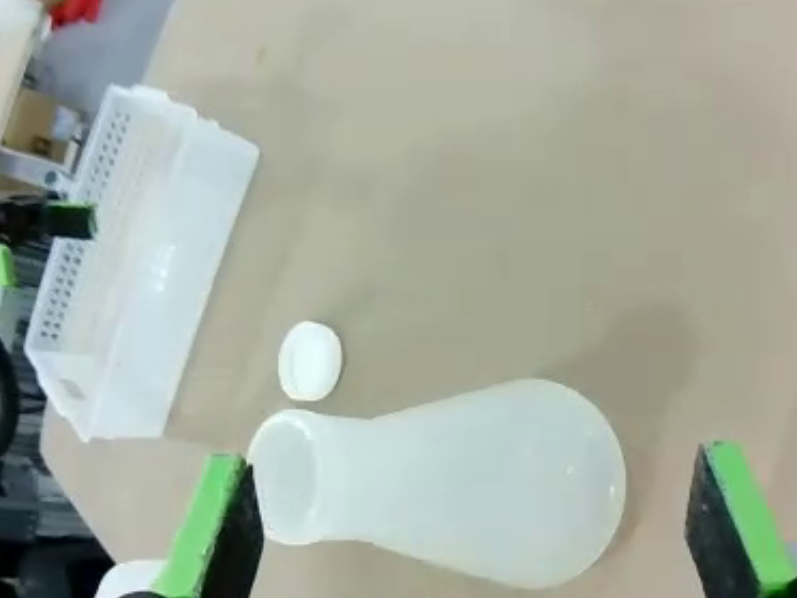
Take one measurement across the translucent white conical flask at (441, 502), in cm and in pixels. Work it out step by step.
True span: about 7.0 cm
Edge pixels: (429, 402), (450, 566)
Span in pixels = sqrt((450 - 429)^2 + (566 - 402)^2) = 165 px
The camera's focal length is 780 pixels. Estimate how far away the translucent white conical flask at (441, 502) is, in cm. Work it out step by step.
Distance = focal length * true span / span in pixels = 780 * 7.0 / 165 = 33.1 cm
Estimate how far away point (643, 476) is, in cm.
35.2
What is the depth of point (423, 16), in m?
0.533
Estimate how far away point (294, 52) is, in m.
0.630
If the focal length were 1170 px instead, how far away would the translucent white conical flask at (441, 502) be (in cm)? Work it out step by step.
Distance = focal length * true span / span in pixels = 1170 * 7.0 / 165 = 49.6 cm
